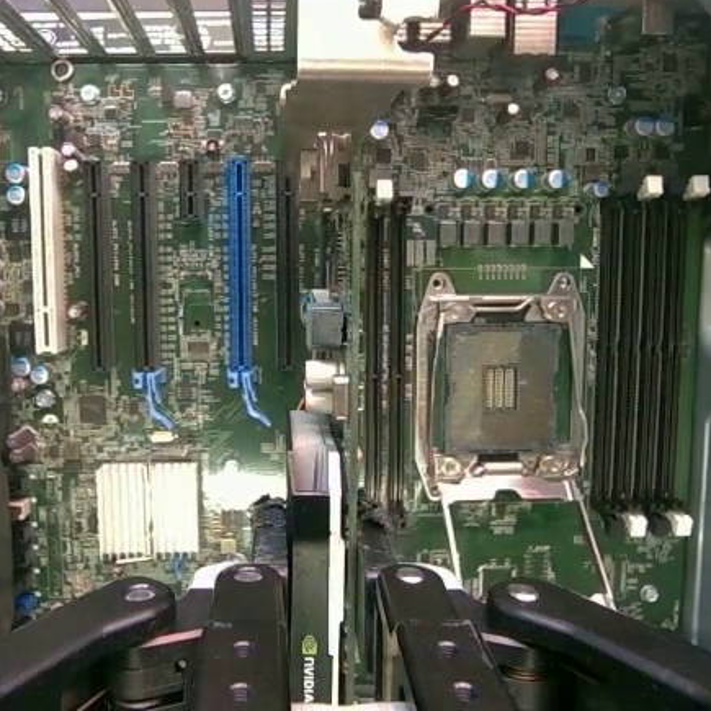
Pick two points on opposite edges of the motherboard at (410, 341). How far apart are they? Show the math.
Real size ~ 30.3 cm
Opposite edges: (14, 365), (694, 324)
Apparent size = sqrt((694 - 14)**2 + (365 - 324)**2) = 681 px
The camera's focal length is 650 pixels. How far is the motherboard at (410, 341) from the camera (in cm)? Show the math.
Depth = focal length * real size / apparent size = 650 * 30.3 / 681 = 28.9 cm
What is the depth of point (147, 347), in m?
0.279
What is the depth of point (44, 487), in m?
0.288
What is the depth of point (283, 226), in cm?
27.4
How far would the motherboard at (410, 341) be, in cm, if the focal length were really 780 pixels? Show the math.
Depth = focal length * real size / apparent size = 780 * 30.3 / 681 = 34.7 cm
